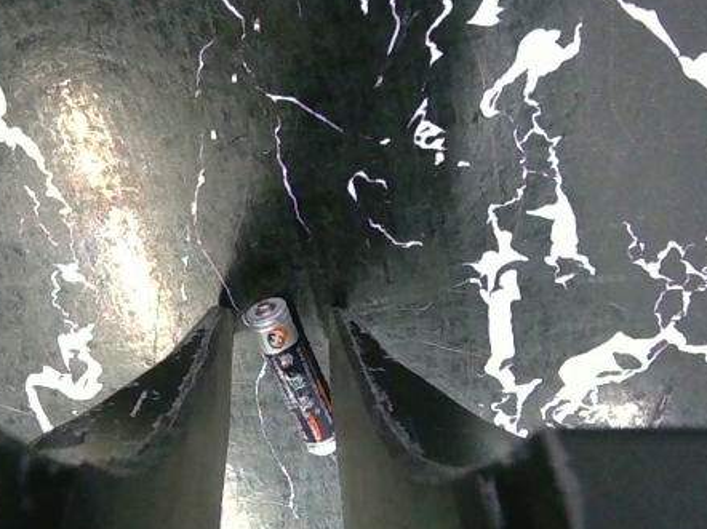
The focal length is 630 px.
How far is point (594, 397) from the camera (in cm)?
15.8
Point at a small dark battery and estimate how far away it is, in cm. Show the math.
Location: (288, 353)
Endpoints: (280, 385), (318, 366)
Size in pixels = √((318 − 280)² + (385 − 366)²) = 42 px
Physical size ≈ 1.0 cm
Distance from the camera = focal length × physical size / size in pixels = 630 × 1.0 / 42 = 15.0 cm
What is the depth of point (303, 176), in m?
0.14
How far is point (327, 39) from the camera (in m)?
0.13
